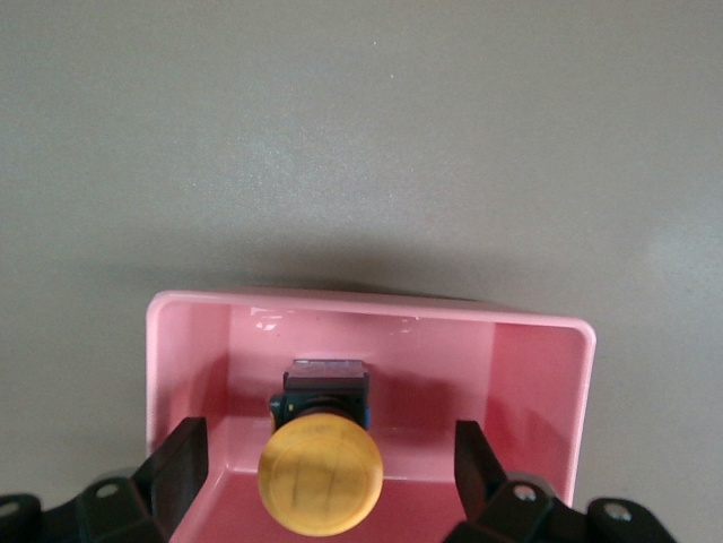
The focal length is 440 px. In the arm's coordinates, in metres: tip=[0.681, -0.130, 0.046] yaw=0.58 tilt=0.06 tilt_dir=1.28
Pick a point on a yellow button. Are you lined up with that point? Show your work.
Yellow button: pixel (322, 470)
Going straight down, the gripper lands at: (335, 432)
Gap right in the picture ≈ -0.003 m
Gap up in the picture ≈ 0.003 m
Picture right, in the arm's axes = (cos(yaw), sin(yaw)) = (cos(0.58), sin(0.58)) = (0.836, 0.548)
Picture up, in the arm's axes = (-sin(yaw), cos(yaw)) = (-0.548, 0.836)
Move = gap right × picture right + gap up × picture up = -0.003 × (0.836, 0.548) + 0.003 × (-0.548, 0.836) = (-0.004, 0.001) m
Target = tip + move = (0.681, -0.130) + (-0.004, 0.001) = (0.677, -0.129) m
Distance to move = √((-0.004)² + 0.001²) = 0.004 m
Lined up (within 0.02 m)? 0.004 < 0.02, so yes
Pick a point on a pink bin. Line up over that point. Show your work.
Pink bin: pixel (372, 308)
Going straight down, the gripper lands at: (335, 432)
Gap right in the picture ≈ 0.013 m
Gap up in the picture ≈ 0.050 m
Picture right, in the arm's axes = (cos(yaw), sin(yaw)) = (cos(0.58), sin(0.58)) = (0.836, 0.548)
Picture up, in the arm's axes = (-sin(yaw), cos(yaw)) = (-0.548, 0.836)
Move = gap right × picture right + gap up × picture up = 0.013 × (0.836, 0.548) + 0.050 × (-0.548, 0.836) = (-0.017, 0.049) m
Target = tip + move = (0.681, -0.130) + (-0.017, 0.049) = (0.664, -0.081) m
Distance to move = √((-0.017)² + 0.049²) = 0.052 m
Lined up already (within 0.02 m)? 0.052 ≥ 0.02, so no
